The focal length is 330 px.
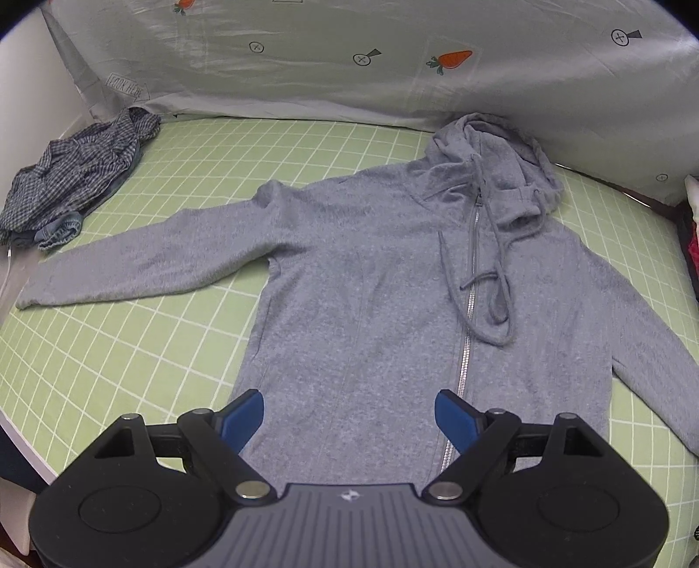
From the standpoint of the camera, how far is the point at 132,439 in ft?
0.239

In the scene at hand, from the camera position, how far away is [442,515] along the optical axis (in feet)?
0.166

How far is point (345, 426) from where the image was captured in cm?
24.7

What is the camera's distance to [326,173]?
1.401 ft

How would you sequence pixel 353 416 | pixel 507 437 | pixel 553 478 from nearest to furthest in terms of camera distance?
1. pixel 553 478
2. pixel 507 437
3. pixel 353 416

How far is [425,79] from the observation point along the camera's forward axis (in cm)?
40.2

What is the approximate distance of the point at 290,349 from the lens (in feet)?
0.923

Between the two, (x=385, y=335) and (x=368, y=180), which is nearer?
(x=385, y=335)

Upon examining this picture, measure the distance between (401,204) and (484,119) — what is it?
0.244 m

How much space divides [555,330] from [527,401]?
0.087 meters

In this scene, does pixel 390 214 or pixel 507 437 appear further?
pixel 390 214

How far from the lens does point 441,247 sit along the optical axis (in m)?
0.334

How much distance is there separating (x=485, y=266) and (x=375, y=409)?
19.3 centimetres

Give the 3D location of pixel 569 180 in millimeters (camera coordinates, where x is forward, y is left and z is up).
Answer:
(434, -392, 228)

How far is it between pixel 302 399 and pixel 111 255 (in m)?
0.347

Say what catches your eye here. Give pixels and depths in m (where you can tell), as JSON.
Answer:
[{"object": "grey bedding", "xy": [350, 66], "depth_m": 0.420}, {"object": "drawstring", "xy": [498, 280], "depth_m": 0.307}, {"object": "grey hoodie", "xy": [350, 271], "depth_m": 0.323}, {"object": "hood", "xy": [503, 166], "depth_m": 0.388}, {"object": "green checked sheet", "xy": [131, 350], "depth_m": 0.288}, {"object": "crumpled checked shirt", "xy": [79, 175]}]

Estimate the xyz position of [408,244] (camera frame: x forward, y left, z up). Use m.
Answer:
(0.338, -0.066, 0.070)

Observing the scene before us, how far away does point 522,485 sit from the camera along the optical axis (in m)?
0.054
